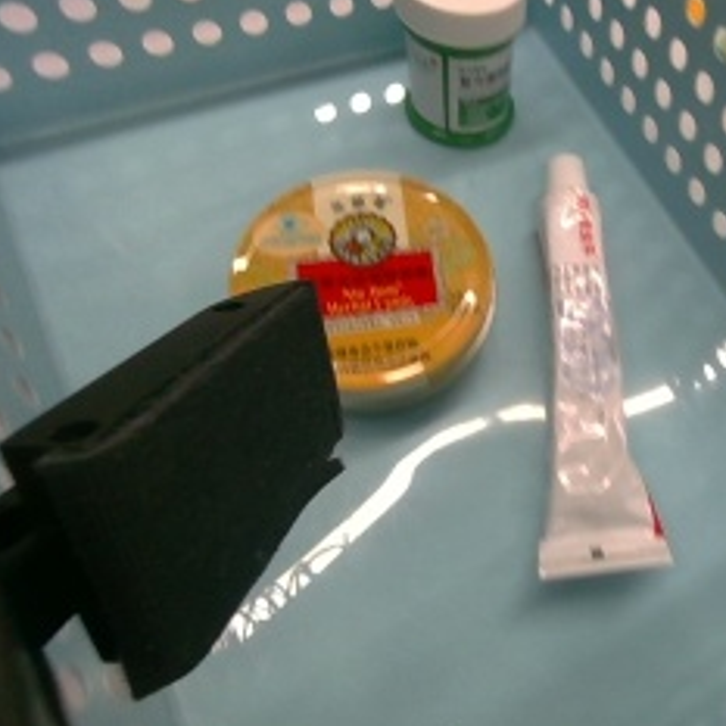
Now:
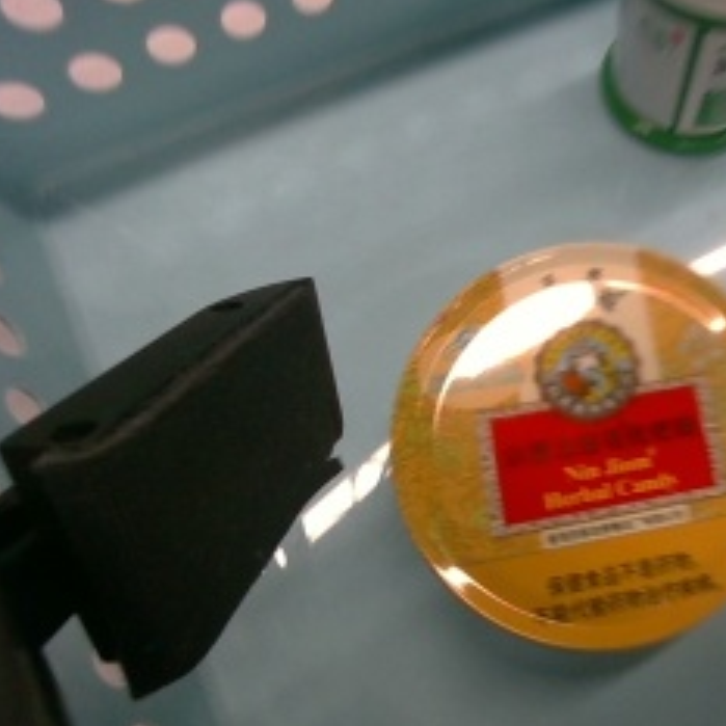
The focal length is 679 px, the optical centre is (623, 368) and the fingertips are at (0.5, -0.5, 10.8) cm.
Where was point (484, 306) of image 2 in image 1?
[299, 201]
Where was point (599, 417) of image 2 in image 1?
[368, 265]
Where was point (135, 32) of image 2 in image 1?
[82, 42]
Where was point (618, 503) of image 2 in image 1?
[374, 310]
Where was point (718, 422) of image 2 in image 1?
[443, 270]
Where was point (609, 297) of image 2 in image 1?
[381, 201]
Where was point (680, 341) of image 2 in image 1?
[424, 226]
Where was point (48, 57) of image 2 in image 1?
[20, 51]
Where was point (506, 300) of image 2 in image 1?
[314, 198]
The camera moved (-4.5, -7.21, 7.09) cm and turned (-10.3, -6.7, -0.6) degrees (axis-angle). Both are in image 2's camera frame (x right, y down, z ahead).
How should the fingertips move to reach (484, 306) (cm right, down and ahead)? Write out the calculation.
Same point in image 1: (299, 201)
Lens distortion: small
With the camera's turn undone = (299, 201) rotated by (10.3, 6.7, 0.6) degrees = (378, 73)
Shift in y = 73 - 306 = -233 px
Pixels from centre = 73 - 368 = -295 px
Depth = (focal length · move down - pixels from centre · move ahead) / shift = (679 · (-7.21) - (-295) · 7.09) / (-233) = (-4895.59 - (-2091.55)) / (-233) = -2804.04 / (-233) = 12.0 cm
Right of the camera = (x - centre x) · depth / focal length = (484 - 623) · 12.0 / 679 = -2.5 cm
Down from the camera = (y - centre y) · depth / focal length = (306 - 368) · 12.0 / 679 = -1.1 cm
Offset = (right, down, depth) - fingertips = (-2.5, -1.1, 12.0) - (0.5, -0.5, 10.8) = (-3.0, -0.6, 1.2) cm
Would the fingertips close on that exact spot? maybe
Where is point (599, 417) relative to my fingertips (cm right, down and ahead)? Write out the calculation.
Same point in image 1: (368, 265)
Lens distortion: small
With the camera's turn undone = (368, 265) rotated by (10.3, 6.7, 0.6) degrees = (448, 139)
Shift in y = 139 - 417 = -278 px
Pixels from centre = 139 - 368 = -229 px
Depth = (focal length · move down - pixels from centre · move ahead) / shift = (679 · (-7.21) - (-229) · 7.09) / (-278) = (-4895.59 - (-1623.61)) / (-278) = -3271.98 / (-278) = 11.8 cm
Right of the camera = (x - centre x) · depth / focal length = (599 - 623) · 11.8 / 679 = -0.4 cm
Down from the camera = (y - centre y) · depth / focal length = (417 - 368) · 11.8 / 679 = 0.9 cm
Offset = (right, down, depth) - fingertips = (-0.4, 0.9, 11.8) - (0.5, -0.5, 10.8) = (-0.9, 1.4, 1.0) cm
Would the fingertips close on that exact spot? maybe
